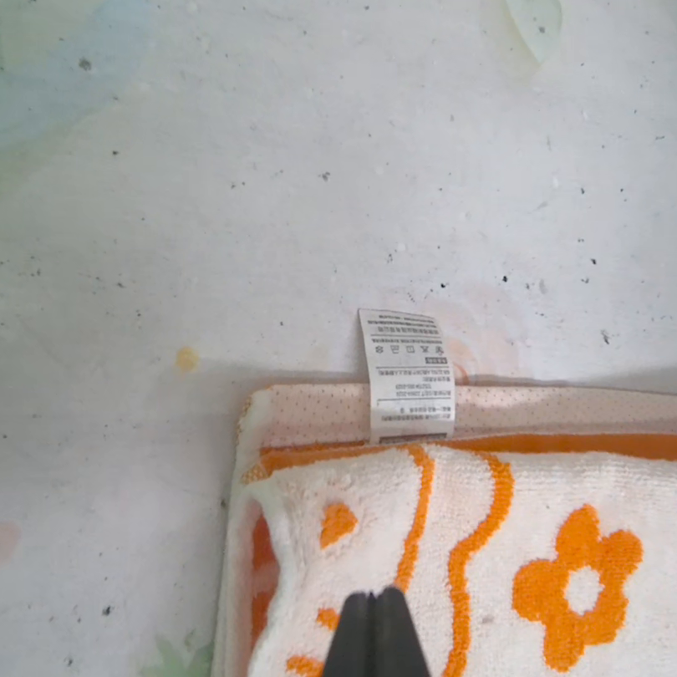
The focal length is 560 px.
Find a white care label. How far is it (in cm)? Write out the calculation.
Location: (410, 371)
Edge pixels: (368, 376), (452, 369)
Apparent size = √((452 − 368)² + (376 − 369)²) = 84 px
Real size ≈ 2.9 cm
Distance from the camera = focal length × real size ÷ apparent size = 560 × 2.9 ÷ 84 = 19.3 cm
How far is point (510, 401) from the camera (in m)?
0.203
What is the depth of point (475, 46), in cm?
22.1
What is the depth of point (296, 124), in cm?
18.0
